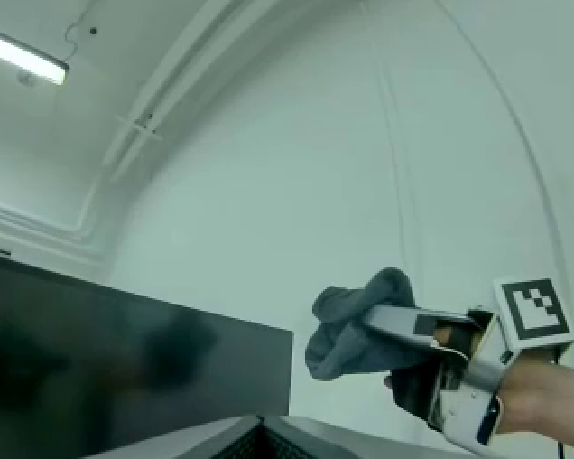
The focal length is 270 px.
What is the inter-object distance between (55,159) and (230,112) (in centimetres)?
221.6

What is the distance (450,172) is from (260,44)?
1895 millimetres

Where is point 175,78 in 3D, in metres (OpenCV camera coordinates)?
(-0.788, -1.155, 1.873)

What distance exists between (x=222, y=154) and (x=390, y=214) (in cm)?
119.2

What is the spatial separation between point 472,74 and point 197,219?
1.369 meters

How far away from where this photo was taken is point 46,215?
2.256m

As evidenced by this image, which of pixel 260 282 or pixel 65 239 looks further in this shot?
pixel 65 239

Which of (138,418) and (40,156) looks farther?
(40,156)

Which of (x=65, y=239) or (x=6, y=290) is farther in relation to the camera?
(x=65, y=239)

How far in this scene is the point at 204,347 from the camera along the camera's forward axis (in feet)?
0.909

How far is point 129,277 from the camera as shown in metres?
2.046

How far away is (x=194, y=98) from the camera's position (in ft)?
7.838

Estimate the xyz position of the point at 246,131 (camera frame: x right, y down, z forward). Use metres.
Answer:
(-0.219, -0.558, 1.522)

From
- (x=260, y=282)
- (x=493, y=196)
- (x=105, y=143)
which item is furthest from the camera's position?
(x=105, y=143)

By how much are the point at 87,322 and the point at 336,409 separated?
57.7cm

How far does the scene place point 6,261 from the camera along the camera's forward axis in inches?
5.82

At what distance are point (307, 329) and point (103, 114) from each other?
3009 mm

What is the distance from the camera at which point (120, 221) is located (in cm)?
287.7

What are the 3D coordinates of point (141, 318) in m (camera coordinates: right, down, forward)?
(-0.140, 0.082, 0.228)

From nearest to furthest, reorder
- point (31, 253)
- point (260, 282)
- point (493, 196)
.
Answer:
point (493, 196) → point (260, 282) → point (31, 253)

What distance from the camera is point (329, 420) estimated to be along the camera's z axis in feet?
1.779

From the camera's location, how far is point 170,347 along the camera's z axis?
0.244m

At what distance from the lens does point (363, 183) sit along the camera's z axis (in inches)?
31.45
